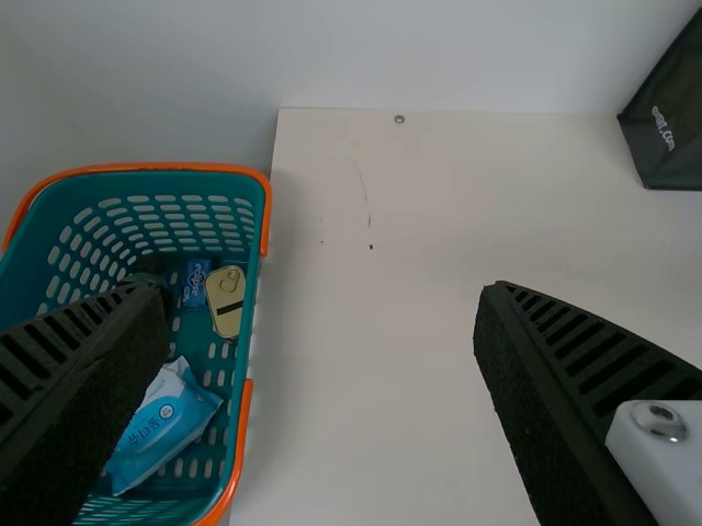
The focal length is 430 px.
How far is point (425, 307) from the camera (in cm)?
46.7
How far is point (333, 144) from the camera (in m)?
0.570
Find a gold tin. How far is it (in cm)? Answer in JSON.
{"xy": [226, 299], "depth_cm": 56.7}
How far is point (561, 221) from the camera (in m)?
0.518
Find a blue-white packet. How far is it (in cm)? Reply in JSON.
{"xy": [165, 427], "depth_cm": 50.0}
